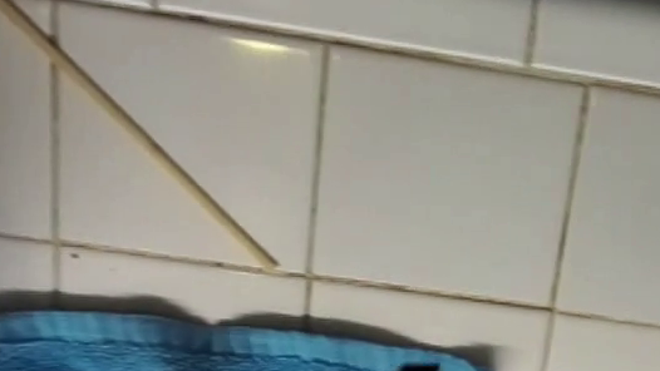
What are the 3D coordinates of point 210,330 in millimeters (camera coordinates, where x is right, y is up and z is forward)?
(-53, -66, 430)

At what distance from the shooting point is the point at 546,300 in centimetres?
40.2

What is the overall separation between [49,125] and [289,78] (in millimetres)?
104

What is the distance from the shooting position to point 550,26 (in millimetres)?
380

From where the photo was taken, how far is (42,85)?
16.68 inches

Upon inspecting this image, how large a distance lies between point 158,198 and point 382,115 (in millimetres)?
104

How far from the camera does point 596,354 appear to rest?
1.321 feet

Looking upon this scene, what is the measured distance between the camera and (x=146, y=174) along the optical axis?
0.424 meters

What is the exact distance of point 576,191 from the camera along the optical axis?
39.1 centimetres

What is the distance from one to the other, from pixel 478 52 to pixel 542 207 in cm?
7.2

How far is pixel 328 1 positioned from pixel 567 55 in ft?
0.331

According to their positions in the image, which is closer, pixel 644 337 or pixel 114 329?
pixel 644 337

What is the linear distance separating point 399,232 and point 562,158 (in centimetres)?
7.9

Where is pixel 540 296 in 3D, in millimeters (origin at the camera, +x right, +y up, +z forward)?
(93, -49, 403)

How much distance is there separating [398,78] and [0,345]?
0.698 feet

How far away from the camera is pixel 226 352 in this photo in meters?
0.429

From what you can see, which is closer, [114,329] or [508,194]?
[508,194]

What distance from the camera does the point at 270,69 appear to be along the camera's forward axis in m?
0.405

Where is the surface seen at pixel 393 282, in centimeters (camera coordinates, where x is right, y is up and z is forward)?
(2.8, -4.3, 41.3)

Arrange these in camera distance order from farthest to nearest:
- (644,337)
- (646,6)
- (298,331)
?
(298,331)
(644,337)
(646,6)

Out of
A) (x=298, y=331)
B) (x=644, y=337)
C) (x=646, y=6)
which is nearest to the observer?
(x=646, y=6)

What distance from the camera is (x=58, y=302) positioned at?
0.442m
